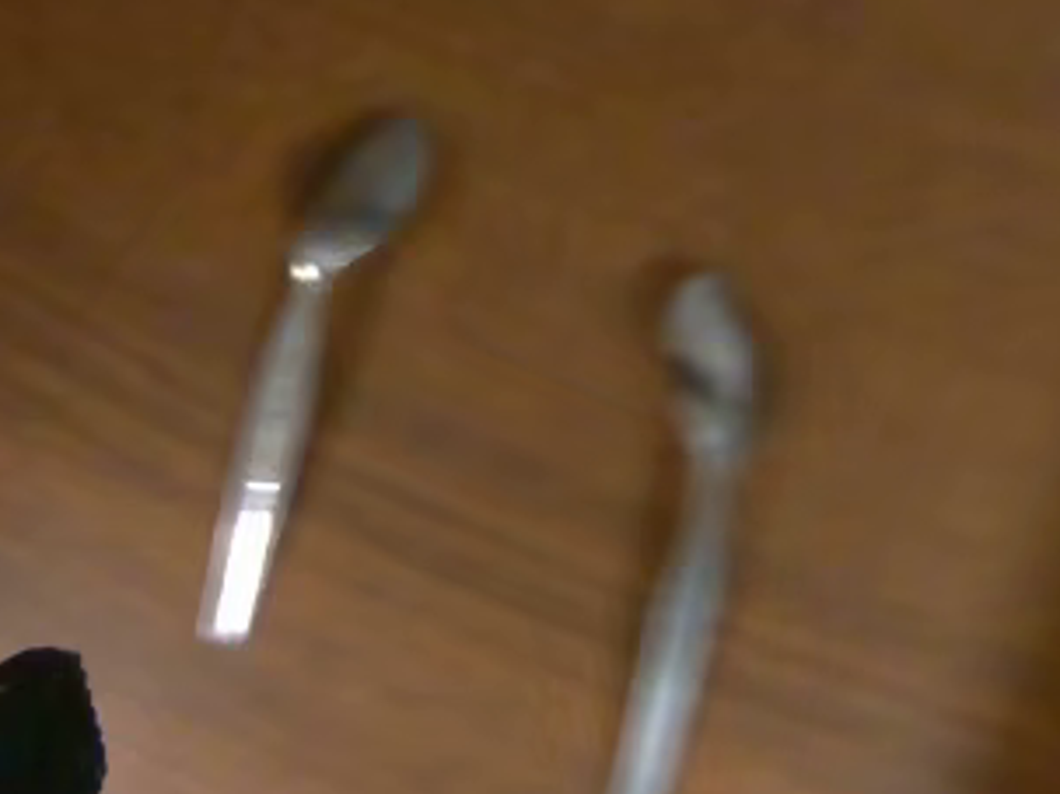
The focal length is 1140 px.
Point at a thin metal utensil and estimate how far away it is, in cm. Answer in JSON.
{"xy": [372, 194], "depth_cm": 27.2}
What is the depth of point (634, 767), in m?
0.26
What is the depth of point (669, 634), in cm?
26.1
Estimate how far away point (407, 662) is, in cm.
26.2
